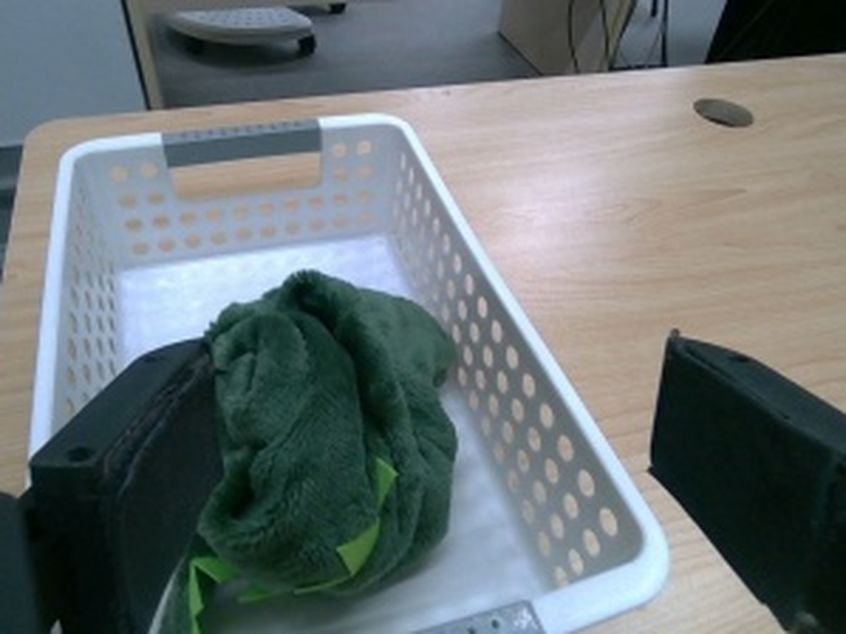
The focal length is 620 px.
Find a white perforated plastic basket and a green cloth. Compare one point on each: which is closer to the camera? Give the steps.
White perforated plastic basket: pixel (550, 558), depth ~ 22.9 cm
Green cloth: pixel (326, 516), depth ~ 17.3 cm
Depths: 17.3 < 22.9
Answer: green cloth
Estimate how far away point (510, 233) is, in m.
0.39
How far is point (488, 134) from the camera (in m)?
0.47
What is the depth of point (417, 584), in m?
0.23
